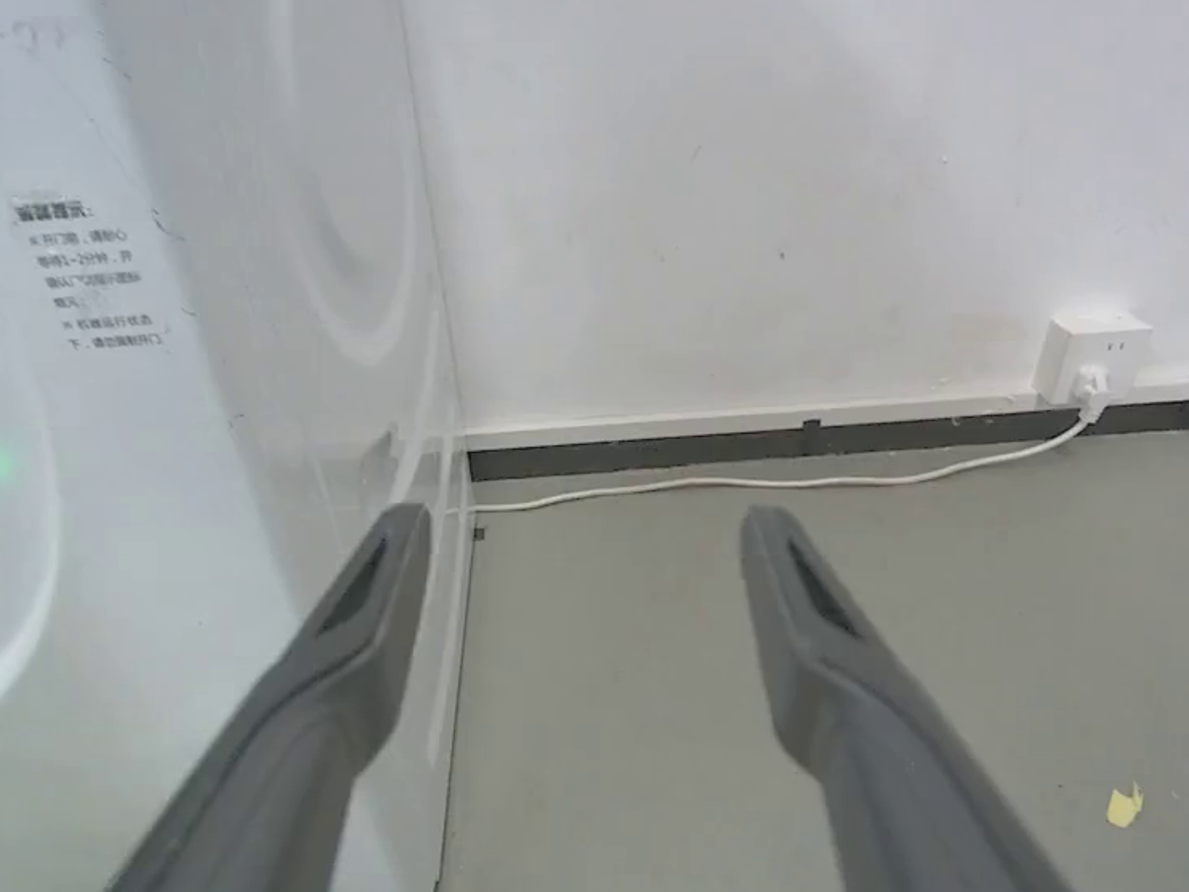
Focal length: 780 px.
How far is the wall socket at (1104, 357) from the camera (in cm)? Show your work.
True span ≈ 11.4 cm
Edges: (1040, 357), (1146, 357)
Span in pixels = 1146 - 1040 = 106 px
Distance = focal length * true span / span in pixels = 780 * 11.4 / 106 = 83.9 cm
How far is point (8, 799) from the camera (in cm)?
39.0
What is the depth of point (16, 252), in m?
0.231
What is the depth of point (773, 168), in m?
0.743
